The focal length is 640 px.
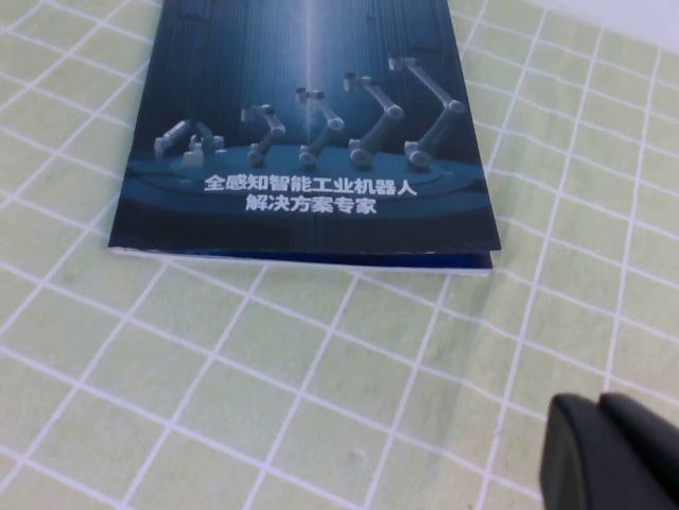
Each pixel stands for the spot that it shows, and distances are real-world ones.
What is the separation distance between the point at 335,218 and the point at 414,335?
0.084 m

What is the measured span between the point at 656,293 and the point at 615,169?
0.102 meters

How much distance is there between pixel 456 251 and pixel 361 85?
14.8 centimetres

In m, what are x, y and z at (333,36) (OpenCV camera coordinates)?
(-0.003, -0.172, 0.479)

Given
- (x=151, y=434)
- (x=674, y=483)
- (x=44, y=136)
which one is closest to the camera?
(x=674, y=483)

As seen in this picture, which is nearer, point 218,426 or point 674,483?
point 674,483

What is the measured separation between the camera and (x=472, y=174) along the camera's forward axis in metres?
0.413

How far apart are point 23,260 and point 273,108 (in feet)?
0.588

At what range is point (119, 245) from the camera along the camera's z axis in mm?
350

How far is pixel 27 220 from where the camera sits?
35.4 centimetres

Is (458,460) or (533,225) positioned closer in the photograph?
(458,460)

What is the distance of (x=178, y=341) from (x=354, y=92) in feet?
0.714

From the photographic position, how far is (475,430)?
320 mm

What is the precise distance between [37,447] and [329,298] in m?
0.157

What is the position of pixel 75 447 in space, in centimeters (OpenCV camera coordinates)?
(-11.7, 8.0, 29.0)

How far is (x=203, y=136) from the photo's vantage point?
1.318 feet

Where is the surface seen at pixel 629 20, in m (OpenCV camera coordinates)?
(0.243, -0.207, 0.541)

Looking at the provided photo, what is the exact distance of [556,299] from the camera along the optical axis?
1.227 ft

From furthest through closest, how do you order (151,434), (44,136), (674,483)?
(44,136) > (151,434) > (674,483)

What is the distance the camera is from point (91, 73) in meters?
0.427

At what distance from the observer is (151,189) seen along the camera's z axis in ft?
1.223

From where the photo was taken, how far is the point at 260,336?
1.094 feet
